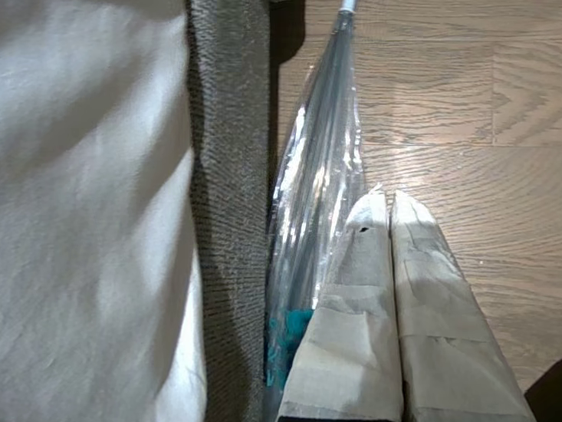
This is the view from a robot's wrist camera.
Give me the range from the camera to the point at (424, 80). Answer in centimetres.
approx. 59.9 cm
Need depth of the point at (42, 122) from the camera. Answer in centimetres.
approx. 17.8 cm
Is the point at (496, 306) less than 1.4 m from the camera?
yes
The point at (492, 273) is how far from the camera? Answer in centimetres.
approx. 56.1 cm
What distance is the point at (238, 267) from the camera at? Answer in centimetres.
approx. 37.9 cm
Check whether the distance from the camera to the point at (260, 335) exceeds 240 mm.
yes
